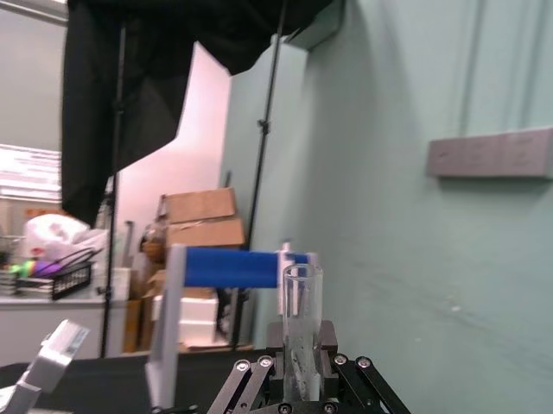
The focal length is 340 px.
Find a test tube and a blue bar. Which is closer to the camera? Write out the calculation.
Test tube: pixel (302, 312), depth ≈ 14.8 cm
Blue bar: pixel (212, 267), depth ≈ 61.5 cm
Comparison: 14.8 < 61.5
Answer: test tube
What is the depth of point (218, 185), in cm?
280.4
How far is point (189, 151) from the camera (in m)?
2.697
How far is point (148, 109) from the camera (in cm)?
119.7
